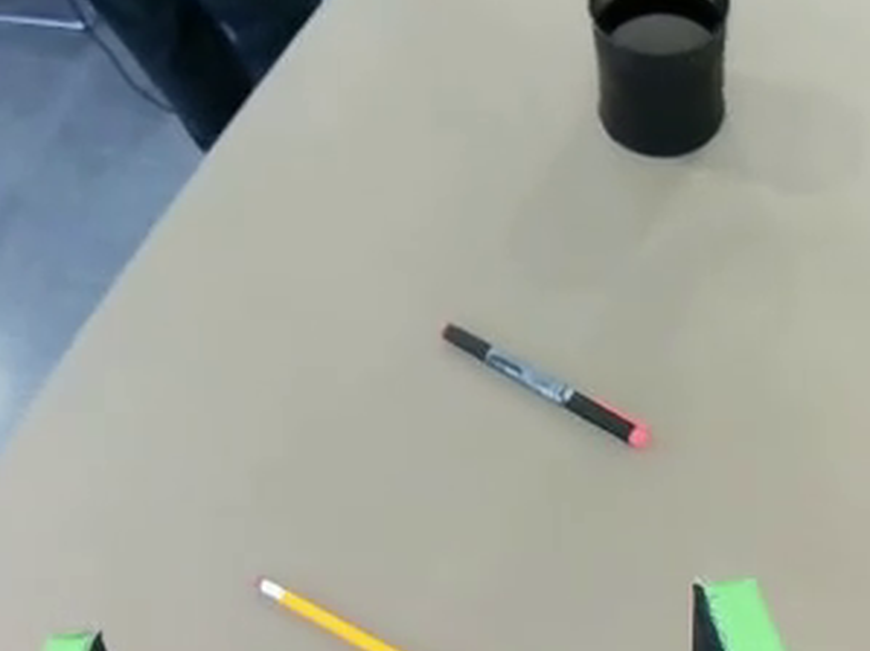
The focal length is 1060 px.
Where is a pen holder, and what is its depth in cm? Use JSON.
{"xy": [659, 1], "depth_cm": 61.5}
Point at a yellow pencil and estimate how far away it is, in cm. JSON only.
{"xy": [304, 608], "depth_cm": 56.7}
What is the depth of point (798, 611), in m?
0.51
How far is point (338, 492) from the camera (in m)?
0.60
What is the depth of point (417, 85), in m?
0.71
